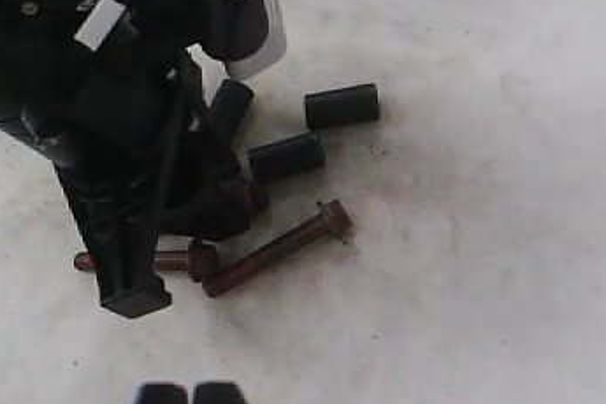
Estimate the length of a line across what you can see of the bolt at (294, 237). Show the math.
True span ≈ 6.8 cm
Endpoints: (214, 276), (347, 213)
Span in pixels = √((347 - 214)² + (276 - 213)²) = 147 px
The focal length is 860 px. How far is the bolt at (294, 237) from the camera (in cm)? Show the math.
Distance = focal length × true span / span in pixels = 860 × 6.8 / 147 = 39.8 cm
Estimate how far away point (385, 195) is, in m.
0.395
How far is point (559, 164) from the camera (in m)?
0.375
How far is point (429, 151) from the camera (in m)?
0.396
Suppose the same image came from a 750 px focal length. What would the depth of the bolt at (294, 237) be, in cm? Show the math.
Distance = focal length × true span / span in pixels = 750 × 6.8 / 147 = 34.7 cm
